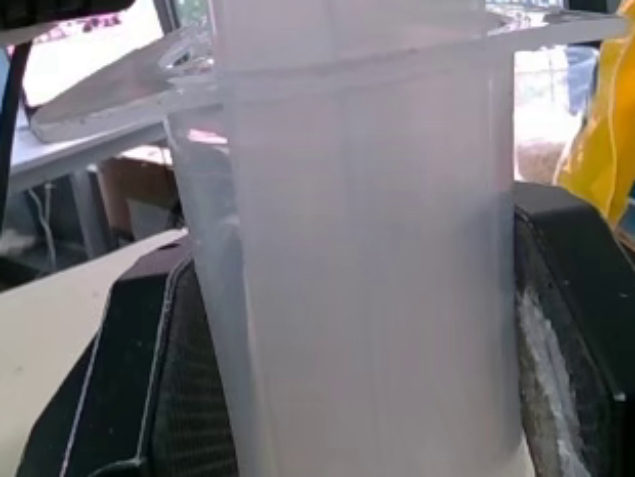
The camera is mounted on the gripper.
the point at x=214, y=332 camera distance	8.2 cm.
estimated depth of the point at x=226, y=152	7.4 cm.
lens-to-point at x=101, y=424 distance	6.4 cm.
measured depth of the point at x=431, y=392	8.3 cm.
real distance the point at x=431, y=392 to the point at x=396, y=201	2.1 cm.
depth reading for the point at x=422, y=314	8.0 cm.
